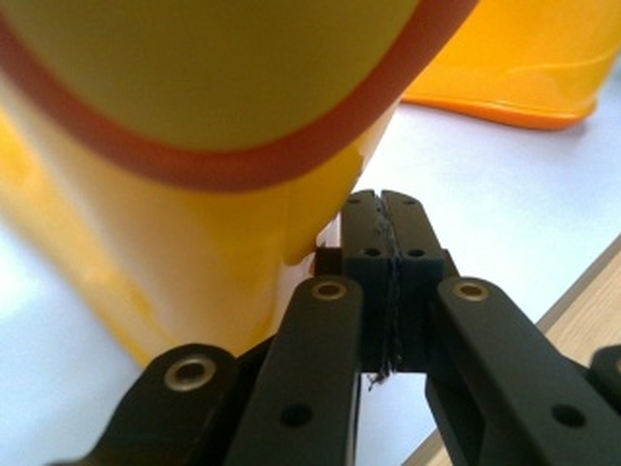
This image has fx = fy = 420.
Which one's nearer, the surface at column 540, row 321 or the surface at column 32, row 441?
the surface at column 32, row 441
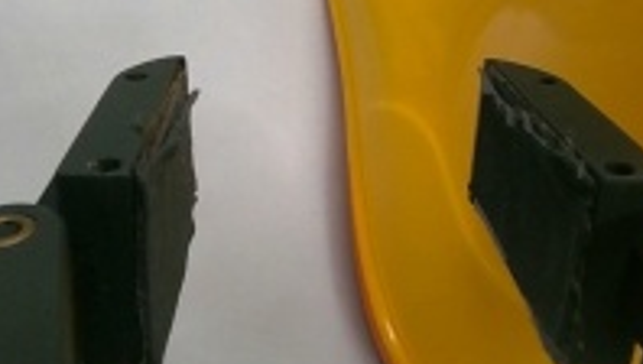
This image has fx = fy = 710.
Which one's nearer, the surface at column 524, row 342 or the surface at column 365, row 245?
the surface at column 524, row 342
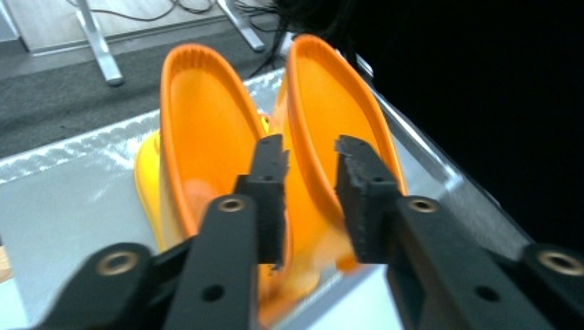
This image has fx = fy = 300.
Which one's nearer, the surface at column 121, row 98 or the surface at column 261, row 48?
the surface at column 121, row 98
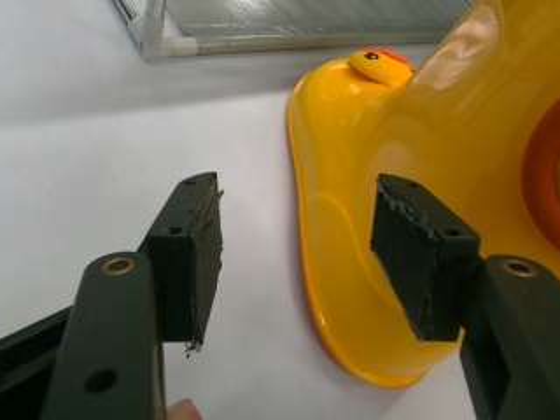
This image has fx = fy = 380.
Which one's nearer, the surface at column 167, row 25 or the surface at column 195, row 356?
the surface at column 195, row 356
